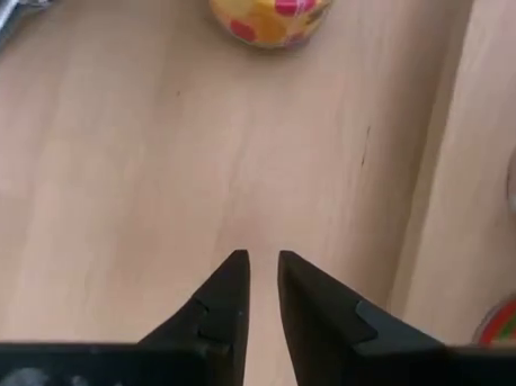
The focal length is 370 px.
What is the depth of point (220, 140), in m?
0.187
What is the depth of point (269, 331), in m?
0.190
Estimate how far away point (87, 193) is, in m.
0.183
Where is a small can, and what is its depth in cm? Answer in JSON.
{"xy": [269, 23], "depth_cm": 15.3}
